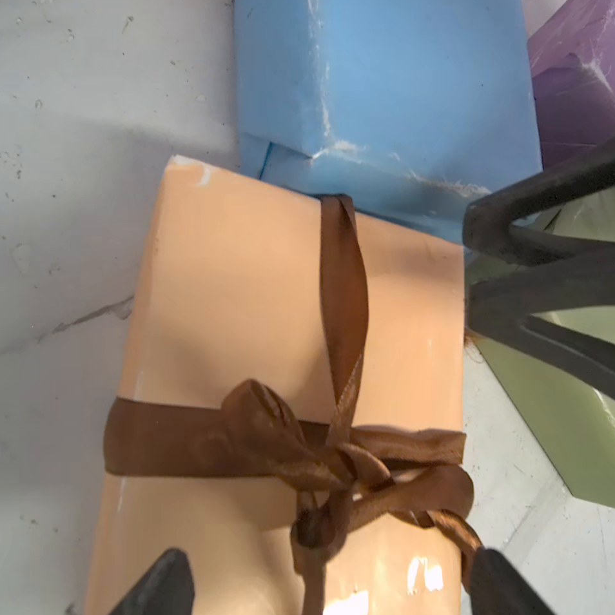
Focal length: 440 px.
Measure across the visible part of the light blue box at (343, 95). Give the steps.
True size ~ 14.1 cm
Edge pixels: (238, 95), (532, 95)
Size in pixels = 532 - 238 = 294 px
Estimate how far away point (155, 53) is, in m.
0.205
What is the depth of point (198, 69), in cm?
21.5
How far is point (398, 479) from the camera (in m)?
0.150
